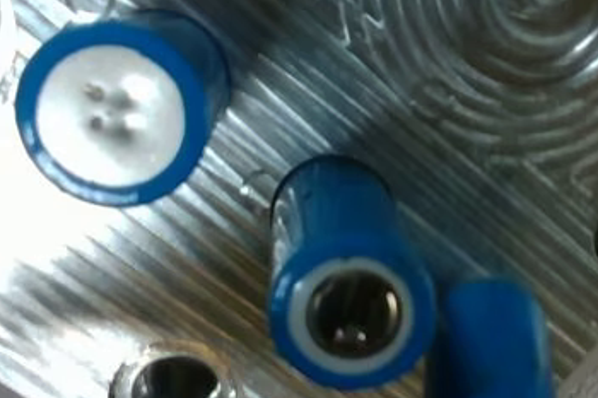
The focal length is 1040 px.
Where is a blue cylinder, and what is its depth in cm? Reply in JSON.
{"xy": [120, 98], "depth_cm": 10.1}
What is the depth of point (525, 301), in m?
0.139
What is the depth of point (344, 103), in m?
0.148
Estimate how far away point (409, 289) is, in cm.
11.1
